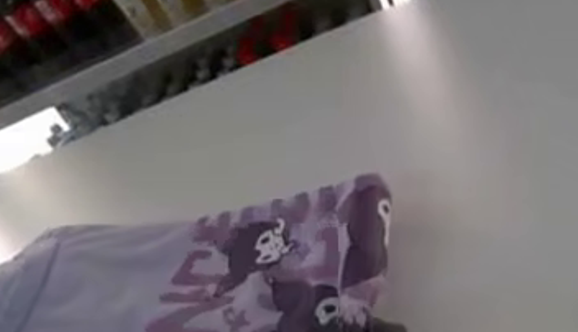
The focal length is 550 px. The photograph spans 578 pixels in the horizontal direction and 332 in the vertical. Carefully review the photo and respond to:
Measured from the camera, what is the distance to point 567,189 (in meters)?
0.23

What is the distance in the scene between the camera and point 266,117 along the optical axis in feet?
1.40

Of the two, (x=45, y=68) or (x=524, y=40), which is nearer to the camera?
(x=524, y=40)

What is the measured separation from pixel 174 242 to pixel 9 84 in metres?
1.05

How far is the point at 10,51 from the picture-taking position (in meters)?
1.16

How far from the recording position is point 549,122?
27.5 cm

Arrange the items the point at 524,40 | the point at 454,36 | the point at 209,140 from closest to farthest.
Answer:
1. the point at 524,40
2. the point at 454,36
3. the point at 209,140

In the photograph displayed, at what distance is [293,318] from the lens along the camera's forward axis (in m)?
0.25

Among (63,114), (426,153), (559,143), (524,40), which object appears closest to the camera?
(559,143)

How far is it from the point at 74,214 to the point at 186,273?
0.683 ft

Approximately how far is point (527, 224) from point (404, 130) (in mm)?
117

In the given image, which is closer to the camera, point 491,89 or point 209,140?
point 491,89

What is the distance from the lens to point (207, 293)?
0.27 metres

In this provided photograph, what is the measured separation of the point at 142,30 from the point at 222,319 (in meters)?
0.94

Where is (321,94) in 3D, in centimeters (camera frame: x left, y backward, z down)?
(-2.5, -41.5, -5.3)

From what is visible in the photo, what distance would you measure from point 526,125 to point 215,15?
842 millimetres

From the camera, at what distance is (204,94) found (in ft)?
1.71

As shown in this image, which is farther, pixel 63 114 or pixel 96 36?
pixel 63 114

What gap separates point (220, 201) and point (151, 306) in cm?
10.1

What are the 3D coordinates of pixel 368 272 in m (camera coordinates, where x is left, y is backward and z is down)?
(-0.033, -0.221, 0.044)

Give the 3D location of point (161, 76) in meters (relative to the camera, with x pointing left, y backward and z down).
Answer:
(0.305, -1.392, -0.214)

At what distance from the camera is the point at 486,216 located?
0.24 metres

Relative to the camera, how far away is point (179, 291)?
10.90 inches
